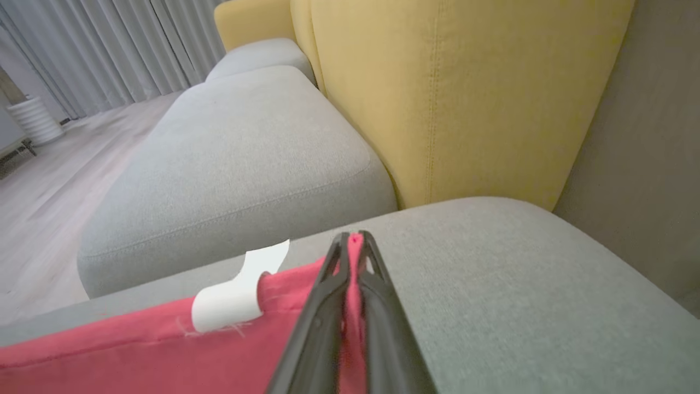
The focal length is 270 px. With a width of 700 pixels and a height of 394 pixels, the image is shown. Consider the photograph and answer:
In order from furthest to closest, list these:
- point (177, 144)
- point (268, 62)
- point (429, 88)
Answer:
point (268, 62)
point (177, 144)
point (429, 88)

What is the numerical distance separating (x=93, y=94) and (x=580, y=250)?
406.7 centimetres

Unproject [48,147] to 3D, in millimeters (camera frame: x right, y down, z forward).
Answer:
(-2540, -607, 2132)

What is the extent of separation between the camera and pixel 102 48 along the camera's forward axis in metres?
2.530

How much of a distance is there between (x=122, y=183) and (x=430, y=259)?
0.601 m

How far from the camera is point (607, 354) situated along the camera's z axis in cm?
17.3

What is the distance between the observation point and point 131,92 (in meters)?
2.795

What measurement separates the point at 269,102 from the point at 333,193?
1.402 feet

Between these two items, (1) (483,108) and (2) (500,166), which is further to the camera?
(2) (500,166)

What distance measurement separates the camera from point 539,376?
0.549ft

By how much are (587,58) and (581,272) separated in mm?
292

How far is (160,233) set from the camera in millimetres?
417

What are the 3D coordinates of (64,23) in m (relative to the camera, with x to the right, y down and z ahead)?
(-2.697, -1.852, 2.329)

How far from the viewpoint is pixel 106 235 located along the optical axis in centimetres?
42.0

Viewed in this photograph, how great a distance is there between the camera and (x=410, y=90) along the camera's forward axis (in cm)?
37.1

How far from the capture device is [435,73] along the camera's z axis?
33.2cm

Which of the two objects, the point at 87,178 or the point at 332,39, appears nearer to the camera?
the point at 332,39
